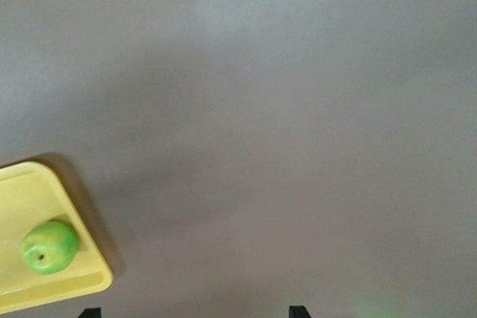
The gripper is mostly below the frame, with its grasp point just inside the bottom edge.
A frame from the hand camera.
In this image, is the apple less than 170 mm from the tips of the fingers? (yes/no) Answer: no
